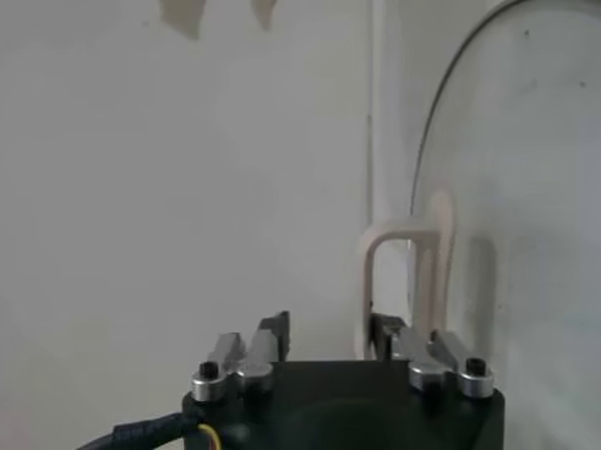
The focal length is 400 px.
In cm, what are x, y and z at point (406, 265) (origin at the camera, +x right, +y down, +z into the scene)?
(10.3, 3.9, 38.5)

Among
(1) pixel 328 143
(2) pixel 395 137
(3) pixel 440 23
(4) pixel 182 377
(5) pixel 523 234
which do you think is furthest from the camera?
(4) pixel 182 377

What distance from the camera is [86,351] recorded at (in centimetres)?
64.7

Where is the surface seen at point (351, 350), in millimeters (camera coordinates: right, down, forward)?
(81, 197, 630)

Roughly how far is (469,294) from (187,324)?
0.499m

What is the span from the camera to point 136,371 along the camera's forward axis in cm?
64.9

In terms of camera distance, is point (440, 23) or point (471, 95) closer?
point (471, 95)

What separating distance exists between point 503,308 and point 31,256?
669mm

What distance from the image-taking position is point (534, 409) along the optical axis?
0.174 metres

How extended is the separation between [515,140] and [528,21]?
0.169ft

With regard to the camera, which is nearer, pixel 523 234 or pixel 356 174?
pixel 523 234

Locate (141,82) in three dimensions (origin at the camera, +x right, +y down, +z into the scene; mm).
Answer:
(-227, -203, 578)

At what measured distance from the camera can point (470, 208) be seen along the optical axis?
0.768 ft

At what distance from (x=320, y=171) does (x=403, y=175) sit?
210mm

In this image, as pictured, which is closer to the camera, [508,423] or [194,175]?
[508,423]

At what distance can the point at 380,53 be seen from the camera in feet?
1.653

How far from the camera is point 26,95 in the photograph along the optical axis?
1.920ft

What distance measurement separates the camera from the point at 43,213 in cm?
61.2

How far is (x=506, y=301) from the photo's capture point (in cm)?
19.6

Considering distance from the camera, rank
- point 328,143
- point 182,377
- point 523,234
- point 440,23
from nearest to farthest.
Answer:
point 523,234 → point 440,23 → point 328,143 → point 182,377

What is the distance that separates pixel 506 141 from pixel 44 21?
64.0 centimetres

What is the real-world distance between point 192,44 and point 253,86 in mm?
102

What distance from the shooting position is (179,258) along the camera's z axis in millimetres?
618
